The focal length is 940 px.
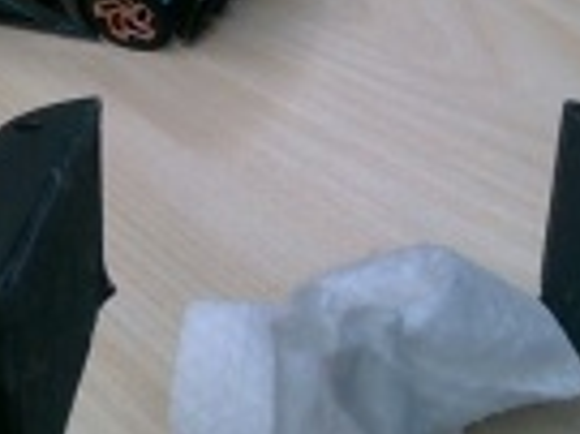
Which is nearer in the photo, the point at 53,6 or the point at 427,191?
the point at 427,191

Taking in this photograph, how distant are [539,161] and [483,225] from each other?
2.0 centimetres

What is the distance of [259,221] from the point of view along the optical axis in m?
0.20

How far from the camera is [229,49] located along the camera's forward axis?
0.22 meters

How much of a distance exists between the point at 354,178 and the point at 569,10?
6.9 cm

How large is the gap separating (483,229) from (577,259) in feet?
0.29

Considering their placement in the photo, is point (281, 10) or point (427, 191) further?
point (281, 10)

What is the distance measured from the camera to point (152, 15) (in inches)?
8.52

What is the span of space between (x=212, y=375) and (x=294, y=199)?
4.4 centimetres

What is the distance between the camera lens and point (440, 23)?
0.22 metres

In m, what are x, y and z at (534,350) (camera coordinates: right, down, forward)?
(0.040, 0.021, 0.159)

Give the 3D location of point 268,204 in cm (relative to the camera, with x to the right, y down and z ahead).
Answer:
(-0.5, -0.3, 19.7)

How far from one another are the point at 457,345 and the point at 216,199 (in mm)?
64

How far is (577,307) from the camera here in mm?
100

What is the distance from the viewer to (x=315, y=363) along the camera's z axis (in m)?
0.16

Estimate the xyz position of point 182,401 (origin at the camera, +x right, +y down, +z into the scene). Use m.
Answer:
(-0.019, 0.032, 0.170)

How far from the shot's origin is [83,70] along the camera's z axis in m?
0.23

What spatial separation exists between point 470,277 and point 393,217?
0.03m

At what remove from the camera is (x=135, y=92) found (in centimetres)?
21.9

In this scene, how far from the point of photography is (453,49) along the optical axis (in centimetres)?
21.6
